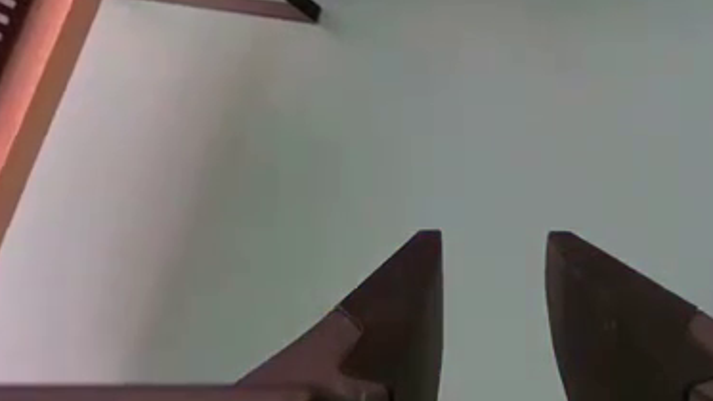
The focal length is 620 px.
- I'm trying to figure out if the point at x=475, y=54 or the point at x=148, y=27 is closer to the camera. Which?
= point at x=475, y=54
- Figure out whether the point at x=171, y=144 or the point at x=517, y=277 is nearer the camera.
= point at x=517, y=277
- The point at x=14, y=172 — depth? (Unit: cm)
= 25.9
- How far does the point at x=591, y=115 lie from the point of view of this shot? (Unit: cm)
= 29.7
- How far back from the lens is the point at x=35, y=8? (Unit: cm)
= 26.3
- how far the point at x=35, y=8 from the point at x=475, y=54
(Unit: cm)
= 20.6
